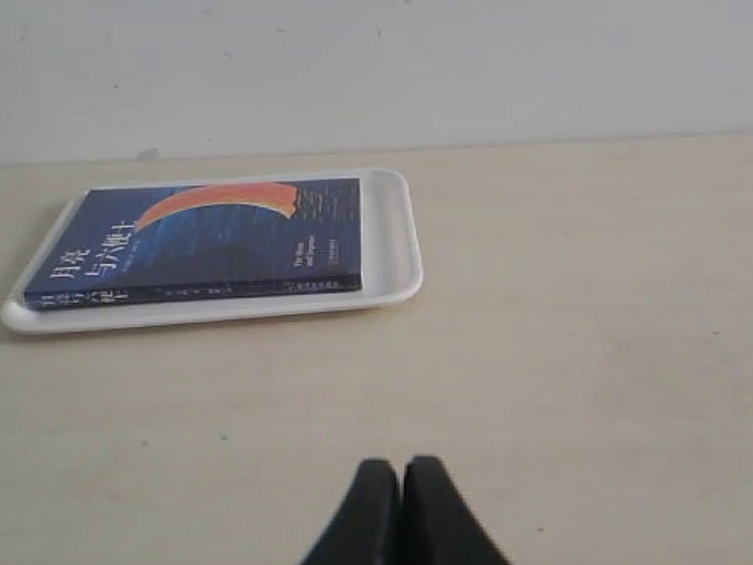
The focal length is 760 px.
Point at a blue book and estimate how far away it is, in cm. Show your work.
Location: (209, 238)
Endpoints: (51, 250), (359, 232)
Size in pixels = √((359 − 51)² + (250 − 232)²) = 309 px
True size ≈ 21.0 cm
Depth = focal length × true size / size in pixels = 760 × 21.0 / 309 = 51.7 cm
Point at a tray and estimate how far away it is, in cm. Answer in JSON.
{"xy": [397, 235], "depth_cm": 53.9}
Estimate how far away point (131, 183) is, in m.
0.61
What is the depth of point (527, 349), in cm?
43.3
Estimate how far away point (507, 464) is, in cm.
36.2
